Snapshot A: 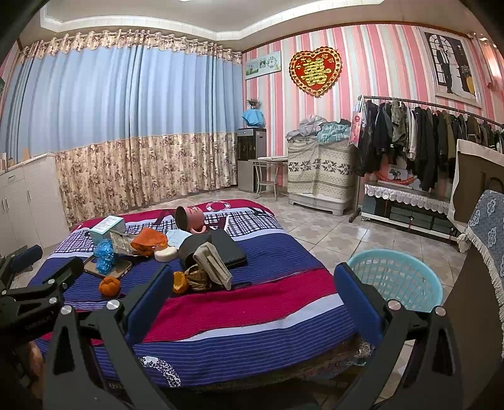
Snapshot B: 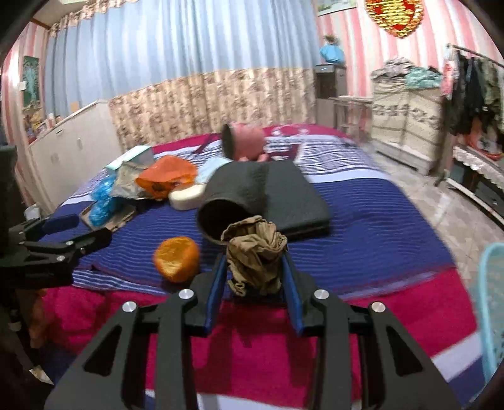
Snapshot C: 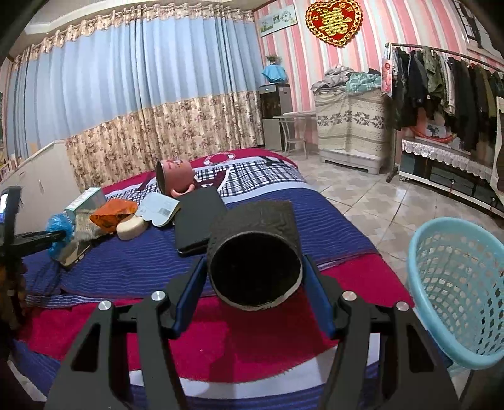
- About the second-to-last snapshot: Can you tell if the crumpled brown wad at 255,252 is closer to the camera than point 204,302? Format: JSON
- {"answer": false}
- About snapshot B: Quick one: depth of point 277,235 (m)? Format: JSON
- {"answer_m": 0.1}
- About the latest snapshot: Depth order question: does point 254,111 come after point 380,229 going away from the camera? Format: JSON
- {"answer": true}
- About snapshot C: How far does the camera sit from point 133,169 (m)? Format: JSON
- {"answer_m": 2.1}
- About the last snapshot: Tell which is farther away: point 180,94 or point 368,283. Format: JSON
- {"answer": "point 180,94"}
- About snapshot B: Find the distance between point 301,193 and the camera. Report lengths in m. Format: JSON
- {"answer_m": 0.2}
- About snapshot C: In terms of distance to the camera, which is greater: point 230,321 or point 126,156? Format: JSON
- {"answer": "point 126,156"}
